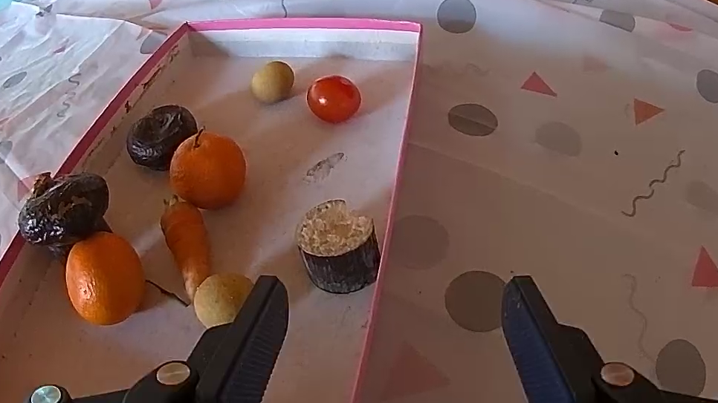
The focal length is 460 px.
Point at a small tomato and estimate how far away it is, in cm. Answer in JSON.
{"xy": [334, 99], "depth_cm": 25.9}
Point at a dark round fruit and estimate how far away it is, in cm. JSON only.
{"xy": [159, 136], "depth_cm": 23.5}
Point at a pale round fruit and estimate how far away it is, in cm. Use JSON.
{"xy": [272, 82], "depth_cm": 28.3}
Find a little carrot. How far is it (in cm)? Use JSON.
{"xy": [186, 246], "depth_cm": 19.3}
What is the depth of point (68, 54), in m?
0.372
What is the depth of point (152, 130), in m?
0.239
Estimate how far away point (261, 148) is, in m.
0.259
